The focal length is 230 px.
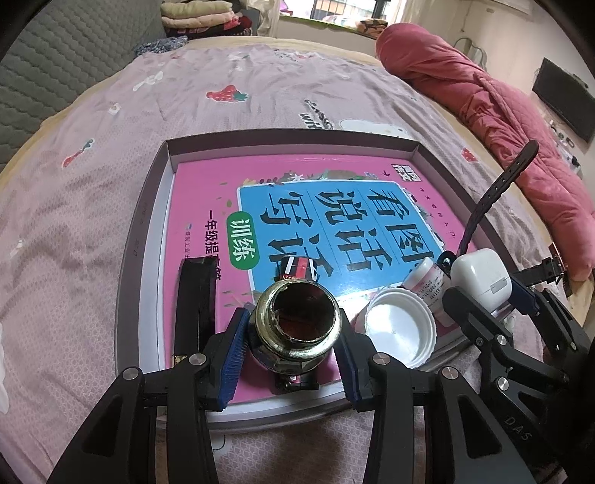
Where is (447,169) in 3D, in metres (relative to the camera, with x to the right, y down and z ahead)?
(0.178, -0.088, 0.228)

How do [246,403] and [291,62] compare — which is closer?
[246,403]

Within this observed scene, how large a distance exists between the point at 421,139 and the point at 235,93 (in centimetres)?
33.3

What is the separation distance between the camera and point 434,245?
187 millimetres

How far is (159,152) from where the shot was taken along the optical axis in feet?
0.560

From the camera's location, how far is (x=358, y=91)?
0.438 m

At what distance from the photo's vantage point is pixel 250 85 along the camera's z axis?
0.364m

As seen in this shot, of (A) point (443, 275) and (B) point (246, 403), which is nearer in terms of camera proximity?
(B) point (246, 403)

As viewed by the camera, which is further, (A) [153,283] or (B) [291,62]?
(B) [291,62]

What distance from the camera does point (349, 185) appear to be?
0.710ft

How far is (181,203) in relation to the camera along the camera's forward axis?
0.570 ft

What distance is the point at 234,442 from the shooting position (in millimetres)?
90

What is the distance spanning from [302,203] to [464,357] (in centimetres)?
18.5

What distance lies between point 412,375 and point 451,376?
0.050 feet

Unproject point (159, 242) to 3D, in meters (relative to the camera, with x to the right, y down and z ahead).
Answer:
(-0.099, 0.000, 0.146)

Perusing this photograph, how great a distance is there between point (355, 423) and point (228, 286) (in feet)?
0.385

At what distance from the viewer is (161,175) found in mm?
174

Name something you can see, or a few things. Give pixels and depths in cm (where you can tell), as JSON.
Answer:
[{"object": "white cap", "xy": [400, 331], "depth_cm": 12.1}, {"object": "small white bottle", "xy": [428, 282], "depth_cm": 13.2}, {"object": "small open-mouthed glass jar", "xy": [296, 324]}, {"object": "pink book", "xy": [205, 195], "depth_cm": 18.3}, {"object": "black bar", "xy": [195, 301], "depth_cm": 10.8}, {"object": "red quilt", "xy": [504, 119]}]
